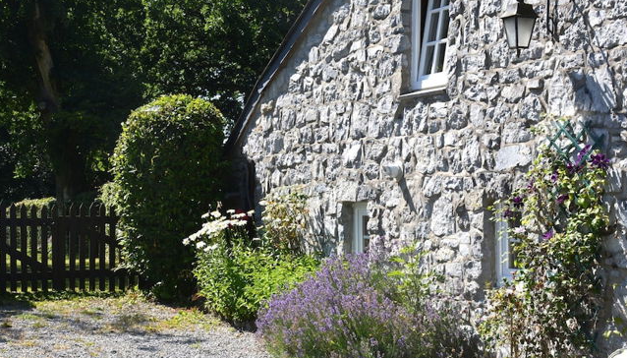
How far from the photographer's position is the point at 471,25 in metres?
8.32

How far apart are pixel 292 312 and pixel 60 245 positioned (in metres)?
6.84

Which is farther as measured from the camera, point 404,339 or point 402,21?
point 402,21

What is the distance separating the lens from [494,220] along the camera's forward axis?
25.7ft

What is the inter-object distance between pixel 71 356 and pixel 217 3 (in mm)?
16745

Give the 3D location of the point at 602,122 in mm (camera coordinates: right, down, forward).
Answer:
(2306, -450, 6765)

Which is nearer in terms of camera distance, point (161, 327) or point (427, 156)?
point (427, 156)

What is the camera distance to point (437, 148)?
8702mm

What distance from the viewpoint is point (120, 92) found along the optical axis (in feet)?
75.5

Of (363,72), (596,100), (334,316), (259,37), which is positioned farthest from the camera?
(259,37)

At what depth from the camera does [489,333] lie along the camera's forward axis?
24.8 ft

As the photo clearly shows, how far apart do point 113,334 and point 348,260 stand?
3.21 m

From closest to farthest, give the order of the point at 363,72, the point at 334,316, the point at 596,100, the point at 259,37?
the point at 596,100
the point at 334,316
the point at 363,72
the point at 259,37

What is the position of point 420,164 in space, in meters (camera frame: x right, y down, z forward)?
(1.12, -0.15, 8.95)

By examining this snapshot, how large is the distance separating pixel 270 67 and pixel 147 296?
419 cm

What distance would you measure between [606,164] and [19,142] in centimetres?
2098

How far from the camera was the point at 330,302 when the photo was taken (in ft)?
27.8

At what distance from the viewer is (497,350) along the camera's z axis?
777 centimetres

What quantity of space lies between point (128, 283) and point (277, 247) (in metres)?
4.30

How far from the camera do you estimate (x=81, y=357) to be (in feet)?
29.5

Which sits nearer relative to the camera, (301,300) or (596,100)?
(596,100)

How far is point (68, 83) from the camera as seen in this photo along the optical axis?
78.0 ft

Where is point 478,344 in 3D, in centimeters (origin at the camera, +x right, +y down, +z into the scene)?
(157, 158, 811)
